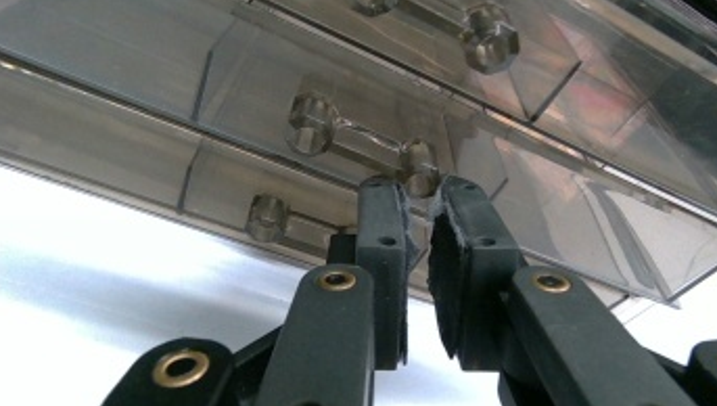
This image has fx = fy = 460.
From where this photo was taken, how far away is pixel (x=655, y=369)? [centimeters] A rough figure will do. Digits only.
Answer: 5
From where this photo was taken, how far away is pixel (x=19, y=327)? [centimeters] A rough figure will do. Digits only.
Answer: 10
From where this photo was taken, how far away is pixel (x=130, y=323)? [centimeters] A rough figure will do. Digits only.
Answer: 11
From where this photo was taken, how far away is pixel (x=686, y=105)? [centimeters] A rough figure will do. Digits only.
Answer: 10
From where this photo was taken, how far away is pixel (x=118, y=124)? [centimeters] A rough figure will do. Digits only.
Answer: 11
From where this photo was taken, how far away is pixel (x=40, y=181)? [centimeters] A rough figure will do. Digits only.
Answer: 12
